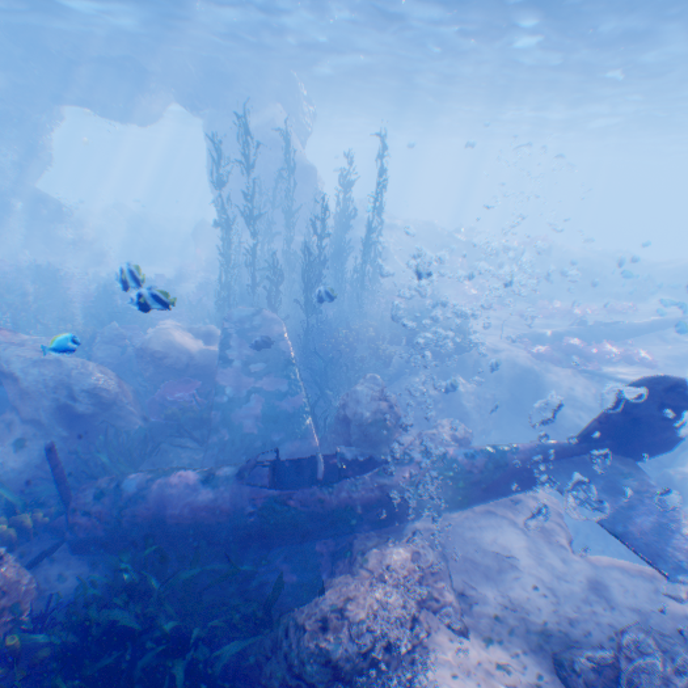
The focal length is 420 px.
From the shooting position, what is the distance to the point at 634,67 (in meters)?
22.3

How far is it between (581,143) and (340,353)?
5144 centimetres

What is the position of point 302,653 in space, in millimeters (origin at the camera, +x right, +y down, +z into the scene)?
(-485, 3507, 4698)

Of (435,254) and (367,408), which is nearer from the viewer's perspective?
(367,408)

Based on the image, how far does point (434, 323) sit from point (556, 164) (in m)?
75.4

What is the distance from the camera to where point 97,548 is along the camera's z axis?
6.88 meters

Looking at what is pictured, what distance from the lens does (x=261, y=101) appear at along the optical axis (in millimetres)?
24913

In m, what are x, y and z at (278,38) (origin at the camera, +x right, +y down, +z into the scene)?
(-3.18, -14.56, 19.98)

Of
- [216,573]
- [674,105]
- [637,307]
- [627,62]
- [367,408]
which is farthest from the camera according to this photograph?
[674,105]

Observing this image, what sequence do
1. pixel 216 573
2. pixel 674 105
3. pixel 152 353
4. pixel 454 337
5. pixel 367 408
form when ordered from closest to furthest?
pixel 216 573, pixel 367 408, pixel 152 353, pixel 454 337, pixel 674 105

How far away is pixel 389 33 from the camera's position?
18824 millimetres

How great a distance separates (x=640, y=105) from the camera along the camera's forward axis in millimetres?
30416

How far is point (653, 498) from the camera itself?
256 inches

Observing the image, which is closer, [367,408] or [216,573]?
[216,573]

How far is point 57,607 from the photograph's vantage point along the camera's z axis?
5555 mm

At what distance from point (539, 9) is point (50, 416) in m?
20.9

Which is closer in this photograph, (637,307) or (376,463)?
(376,463)

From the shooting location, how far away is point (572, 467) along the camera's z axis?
7213 mm

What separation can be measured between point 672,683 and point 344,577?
3731mm

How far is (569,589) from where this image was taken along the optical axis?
6.58 m

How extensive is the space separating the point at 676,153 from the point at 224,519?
70443 mm

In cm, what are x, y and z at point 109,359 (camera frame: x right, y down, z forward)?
(-790, 54, 1359)

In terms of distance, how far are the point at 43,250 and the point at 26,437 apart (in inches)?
779
